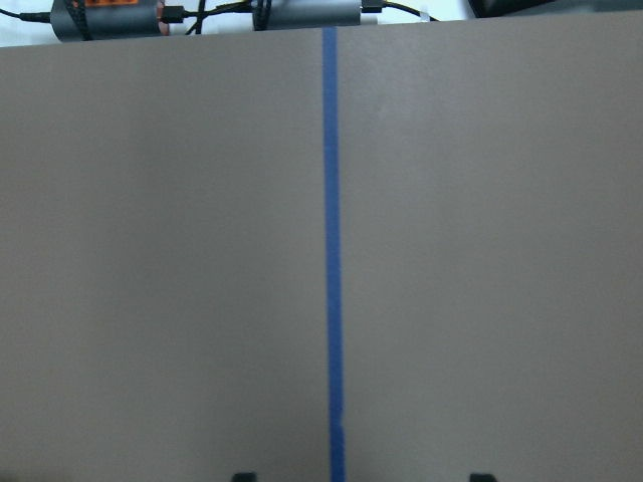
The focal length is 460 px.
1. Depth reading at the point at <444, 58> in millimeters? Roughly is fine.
320 mm
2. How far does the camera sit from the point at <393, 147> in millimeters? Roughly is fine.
317 mm
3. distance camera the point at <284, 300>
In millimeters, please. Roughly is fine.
313 mm
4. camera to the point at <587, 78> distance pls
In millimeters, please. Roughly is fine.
318 mm
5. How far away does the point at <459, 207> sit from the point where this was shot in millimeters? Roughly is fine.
315 mm
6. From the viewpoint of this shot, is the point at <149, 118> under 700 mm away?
yes
